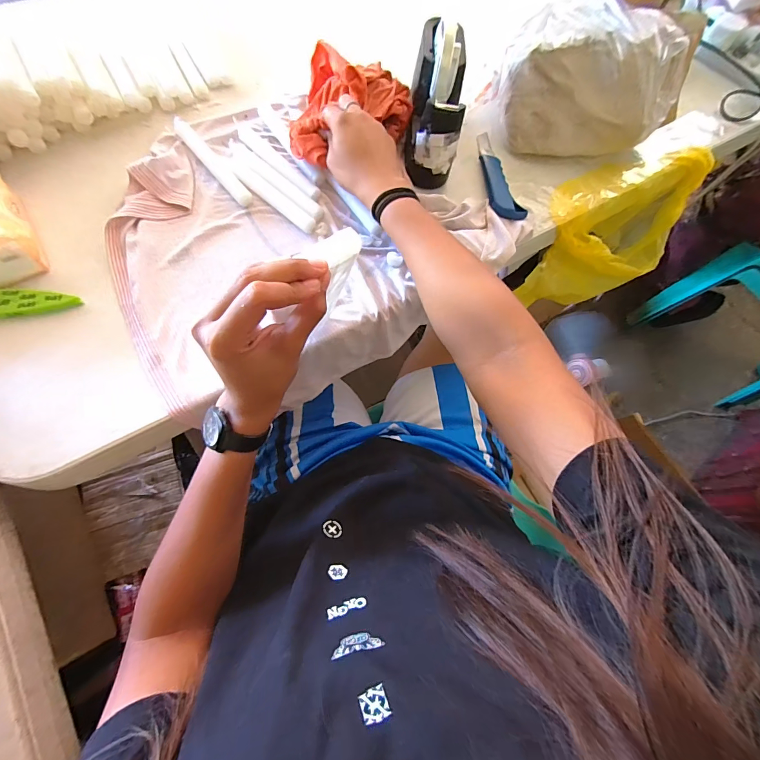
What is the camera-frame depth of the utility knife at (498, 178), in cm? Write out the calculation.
Edge pixels: (477, 136), (521, 221)
True span across the view ≈ 13.0 cm
Apparent span = √((521 - 477)² + (221 - 136)²) = 96 px
Focal length ≈ 370 px
Distance from the camera = focal length × true span / apparent span = 370 × 13.0 / 96 = 50.1 cm
